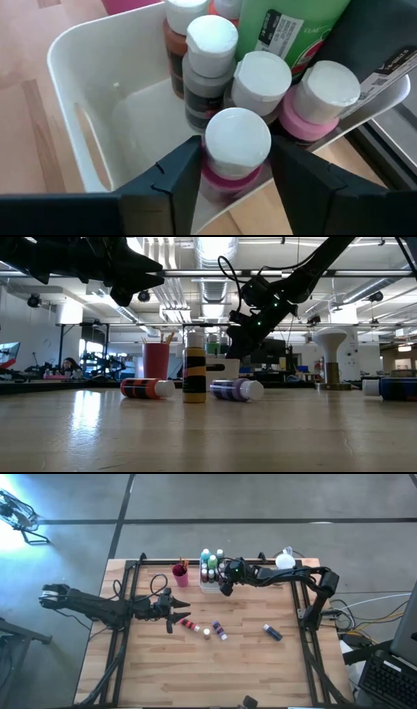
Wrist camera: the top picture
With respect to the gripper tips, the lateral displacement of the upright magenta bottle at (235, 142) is 4 mm to the left.
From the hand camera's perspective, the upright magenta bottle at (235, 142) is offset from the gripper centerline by 12 mm up.
